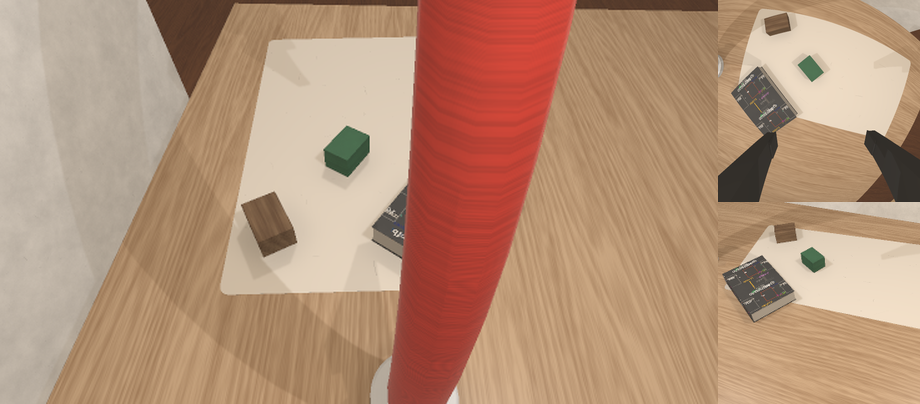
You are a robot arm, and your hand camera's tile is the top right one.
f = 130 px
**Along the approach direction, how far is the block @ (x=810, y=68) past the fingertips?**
approx. 26 centimeters

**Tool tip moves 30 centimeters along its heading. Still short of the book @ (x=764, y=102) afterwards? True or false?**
false

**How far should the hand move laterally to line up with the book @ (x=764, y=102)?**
left 15 centimeters

